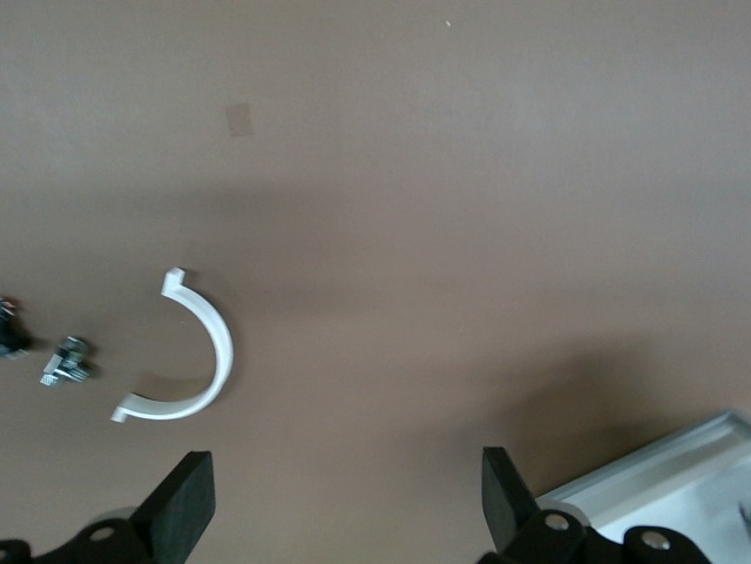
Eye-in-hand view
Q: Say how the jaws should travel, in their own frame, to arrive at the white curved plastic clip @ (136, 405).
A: Left 26.7 centimeters, down 10.4 centimeters and forward 34.3 centimeters
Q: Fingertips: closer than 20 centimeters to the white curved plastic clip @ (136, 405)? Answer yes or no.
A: No
